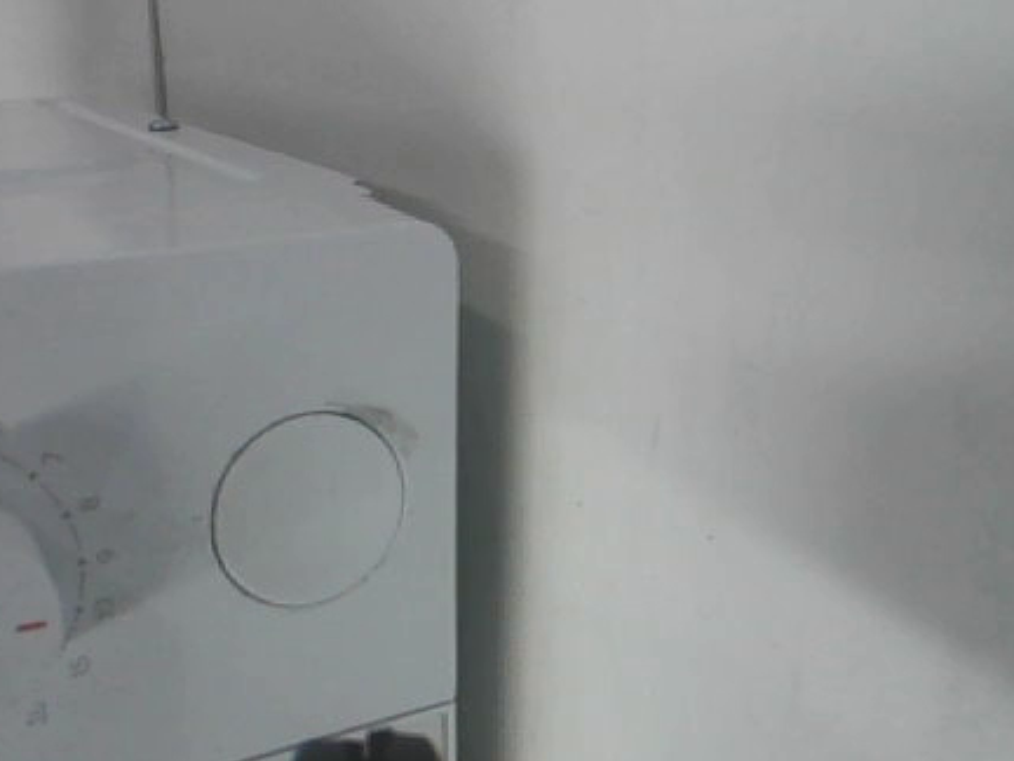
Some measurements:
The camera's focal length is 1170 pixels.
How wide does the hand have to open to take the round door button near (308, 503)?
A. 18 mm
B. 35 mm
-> B.
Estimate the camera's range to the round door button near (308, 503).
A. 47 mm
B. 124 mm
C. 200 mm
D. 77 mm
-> C.
